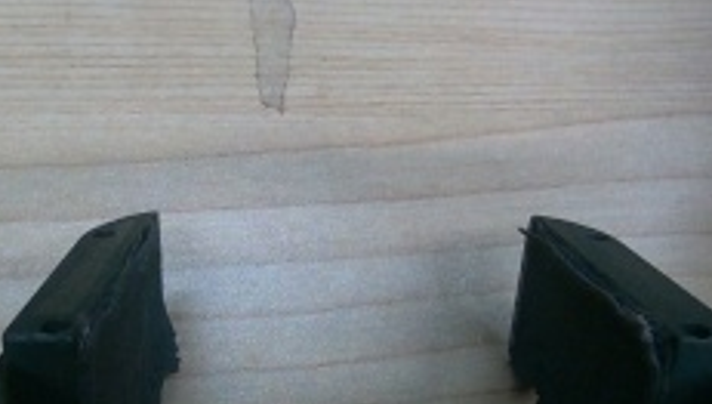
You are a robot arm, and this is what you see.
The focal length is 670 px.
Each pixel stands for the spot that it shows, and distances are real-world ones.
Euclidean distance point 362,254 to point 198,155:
36 millimetres
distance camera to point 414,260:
125 millimetres
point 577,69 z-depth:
141 millimetres
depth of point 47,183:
119 millimetres
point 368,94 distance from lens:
135 millimetres
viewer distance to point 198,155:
126 millimetres
